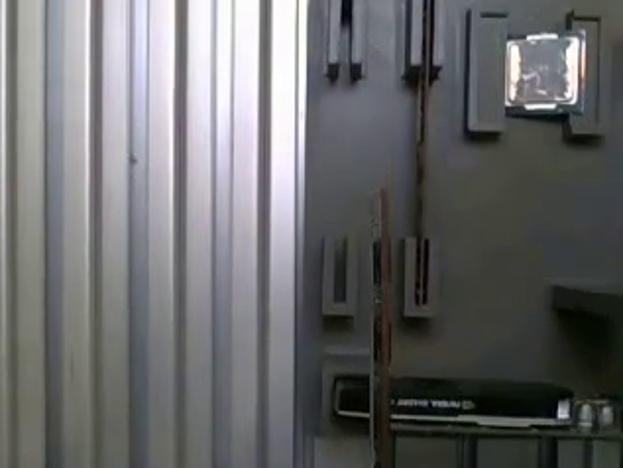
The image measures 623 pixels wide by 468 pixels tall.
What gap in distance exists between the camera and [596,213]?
36.0 centimetres

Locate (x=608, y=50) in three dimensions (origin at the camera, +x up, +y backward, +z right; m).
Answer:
(0.083, -0.354, 0.134)

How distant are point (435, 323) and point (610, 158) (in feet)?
0.367

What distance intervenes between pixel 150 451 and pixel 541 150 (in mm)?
231

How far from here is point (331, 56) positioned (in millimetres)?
346

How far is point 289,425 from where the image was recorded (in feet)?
1.187

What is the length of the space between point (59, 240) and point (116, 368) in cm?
6.5

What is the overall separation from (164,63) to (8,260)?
117mm

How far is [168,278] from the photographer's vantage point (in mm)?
364

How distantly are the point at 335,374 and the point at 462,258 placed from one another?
83 mm

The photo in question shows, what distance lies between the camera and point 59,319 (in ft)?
1.193

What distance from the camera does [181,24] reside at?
370mm

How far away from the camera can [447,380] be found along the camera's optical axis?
1.076ft

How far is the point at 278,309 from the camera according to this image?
1.193ft

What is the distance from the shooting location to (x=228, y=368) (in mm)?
363

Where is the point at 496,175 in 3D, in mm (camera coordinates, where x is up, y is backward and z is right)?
(26, -361, 86)

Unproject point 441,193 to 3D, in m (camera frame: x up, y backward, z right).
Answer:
(0.018, -0.361, 0.060)

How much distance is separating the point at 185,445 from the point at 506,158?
0.201m
